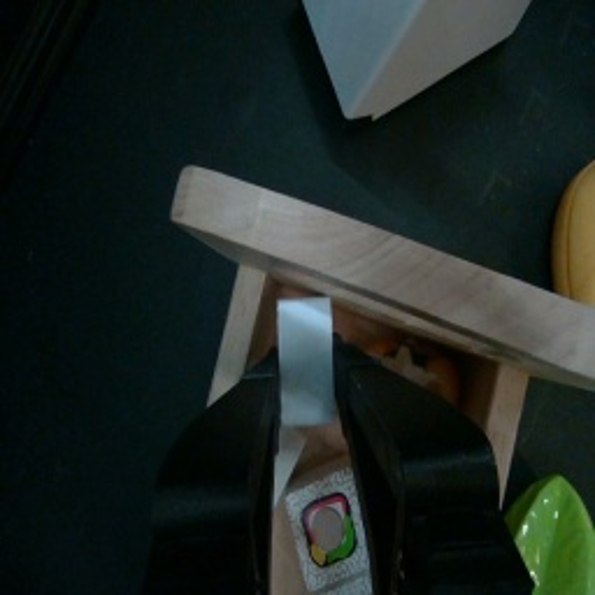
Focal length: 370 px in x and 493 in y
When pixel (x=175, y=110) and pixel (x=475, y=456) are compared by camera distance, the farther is pixel (x=175, y=110).
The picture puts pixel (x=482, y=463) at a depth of 0.072 meters.
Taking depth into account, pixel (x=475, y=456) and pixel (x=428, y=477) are 0.010 meters apart.
